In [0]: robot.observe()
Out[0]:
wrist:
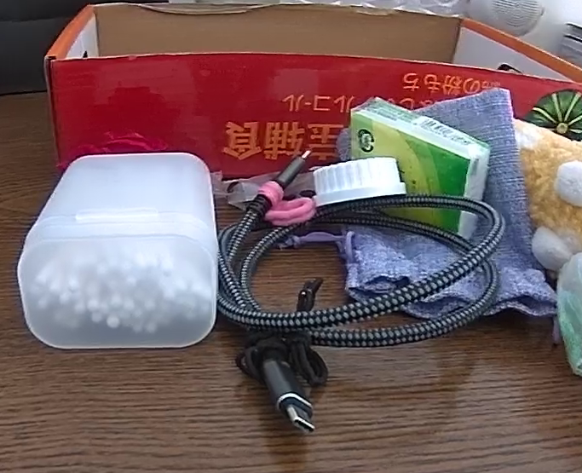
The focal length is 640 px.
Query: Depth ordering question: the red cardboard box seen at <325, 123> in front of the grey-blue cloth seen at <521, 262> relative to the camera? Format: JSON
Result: {"estimate": false}
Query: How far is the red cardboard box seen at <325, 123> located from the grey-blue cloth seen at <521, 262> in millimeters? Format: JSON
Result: {"estimate_mm": 126}
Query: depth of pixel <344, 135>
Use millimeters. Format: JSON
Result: {"estimate_mm": 332}
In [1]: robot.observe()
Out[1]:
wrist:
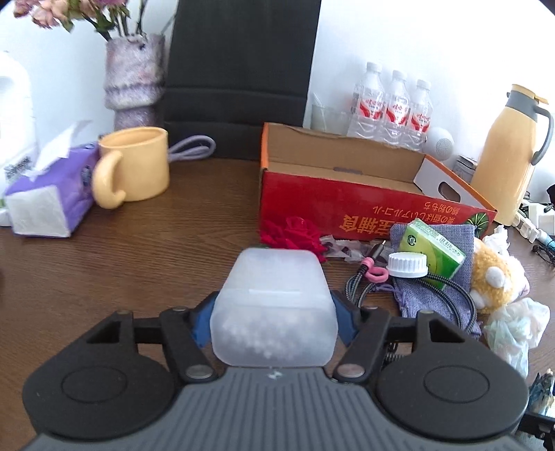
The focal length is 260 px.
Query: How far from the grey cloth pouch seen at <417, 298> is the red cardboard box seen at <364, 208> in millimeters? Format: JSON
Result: {"estimate_mm": 106}
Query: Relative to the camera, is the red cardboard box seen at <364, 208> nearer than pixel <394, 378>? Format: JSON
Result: {"estimate": false}
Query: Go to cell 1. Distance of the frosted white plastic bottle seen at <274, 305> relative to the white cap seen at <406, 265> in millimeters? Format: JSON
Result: {"estimate_mm": 152}
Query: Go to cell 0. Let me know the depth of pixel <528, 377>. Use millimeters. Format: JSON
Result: {"estimate_mm": 215}
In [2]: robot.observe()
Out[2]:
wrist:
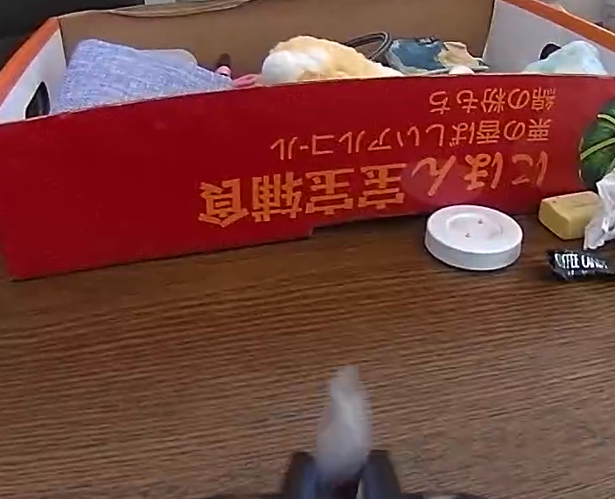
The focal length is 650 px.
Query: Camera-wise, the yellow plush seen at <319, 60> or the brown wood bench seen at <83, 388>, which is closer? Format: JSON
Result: {"estimate": "brown wood bench"}
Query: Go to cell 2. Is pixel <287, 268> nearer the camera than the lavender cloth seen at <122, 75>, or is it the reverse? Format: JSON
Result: {"estimate": "pixel <287, 268>"}
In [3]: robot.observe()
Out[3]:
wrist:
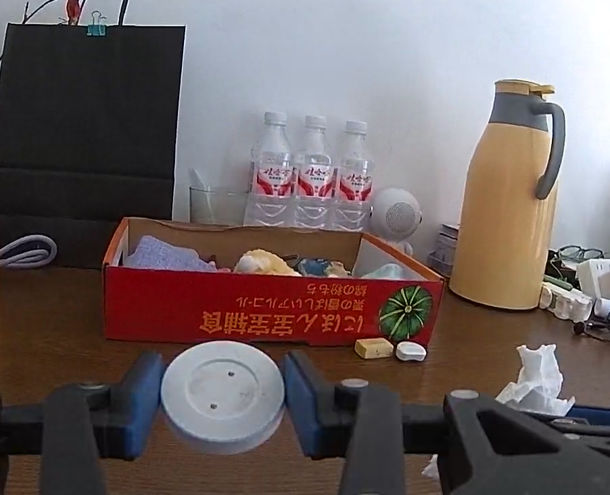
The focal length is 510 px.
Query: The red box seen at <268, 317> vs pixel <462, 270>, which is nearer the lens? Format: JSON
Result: {"estimate": "red box seen at <268, 317>"}
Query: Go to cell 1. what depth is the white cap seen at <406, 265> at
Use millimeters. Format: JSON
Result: {"estimate_mm": 207}
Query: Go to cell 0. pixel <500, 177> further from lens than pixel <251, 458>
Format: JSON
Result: {"estimate": true}
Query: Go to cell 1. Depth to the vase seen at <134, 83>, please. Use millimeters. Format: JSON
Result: {"estimate_mm": 364}
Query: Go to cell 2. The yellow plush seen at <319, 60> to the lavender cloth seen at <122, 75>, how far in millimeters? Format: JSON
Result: {"estimate_mm": 116}
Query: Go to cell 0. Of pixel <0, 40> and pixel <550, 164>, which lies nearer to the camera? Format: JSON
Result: {"estimate": "pixel <550, 164>"}
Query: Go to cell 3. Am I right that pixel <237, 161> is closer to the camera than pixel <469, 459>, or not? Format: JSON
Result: {"estimate": false}
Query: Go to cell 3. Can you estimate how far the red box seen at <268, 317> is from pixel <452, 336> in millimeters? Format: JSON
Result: {"estimate_mm": 223}
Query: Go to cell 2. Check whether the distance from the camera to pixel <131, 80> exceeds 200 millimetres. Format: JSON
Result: {"estimate": true}
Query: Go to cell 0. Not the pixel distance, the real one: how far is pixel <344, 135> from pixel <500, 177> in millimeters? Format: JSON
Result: {"estimate_mm": 88}
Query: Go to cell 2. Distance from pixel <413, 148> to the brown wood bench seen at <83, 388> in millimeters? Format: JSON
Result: {"estimate_mm": 158}
